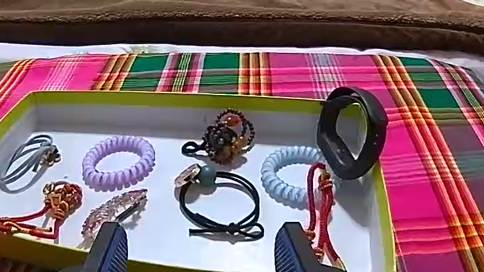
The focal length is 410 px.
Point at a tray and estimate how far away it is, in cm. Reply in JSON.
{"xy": [154, 110], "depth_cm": 31.8}
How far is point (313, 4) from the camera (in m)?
0.664
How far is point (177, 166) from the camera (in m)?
0.287
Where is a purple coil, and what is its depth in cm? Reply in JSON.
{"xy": [96, 179], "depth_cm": 27.3}
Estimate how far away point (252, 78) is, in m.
0.380
